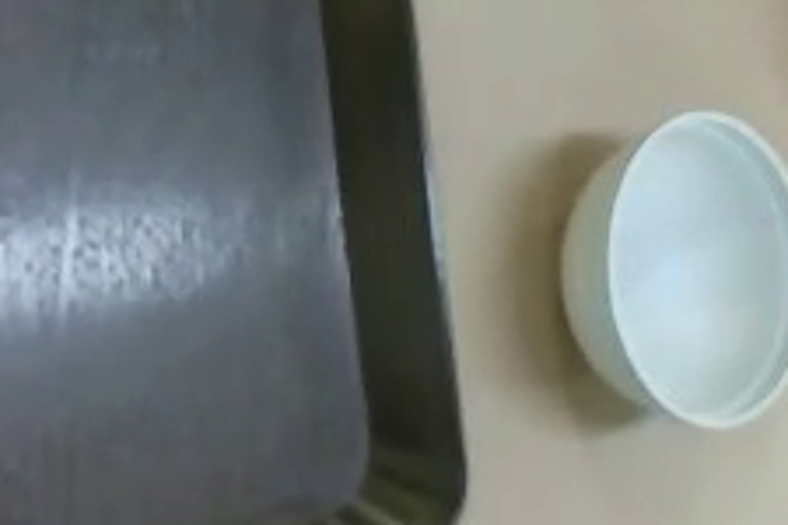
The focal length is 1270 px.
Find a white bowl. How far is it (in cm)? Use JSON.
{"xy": [688, 267], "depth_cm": 48.8}
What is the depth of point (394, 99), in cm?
39.2
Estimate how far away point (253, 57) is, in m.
0.380
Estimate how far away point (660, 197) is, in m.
0.478
